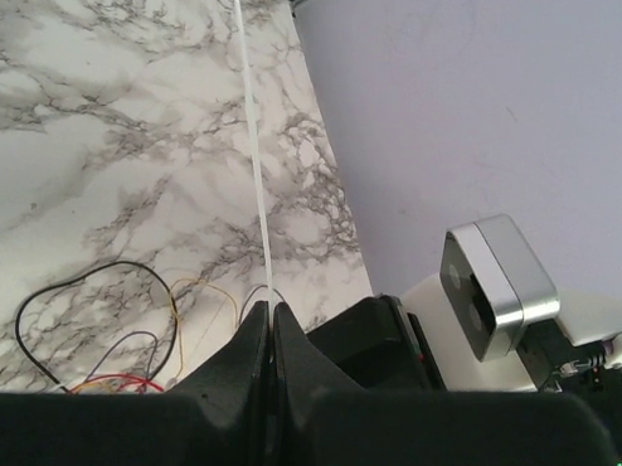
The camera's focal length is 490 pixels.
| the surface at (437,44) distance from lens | 778 mm. |
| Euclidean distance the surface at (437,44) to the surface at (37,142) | 610 mm. |
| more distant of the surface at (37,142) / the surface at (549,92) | The surface at (549,92). |
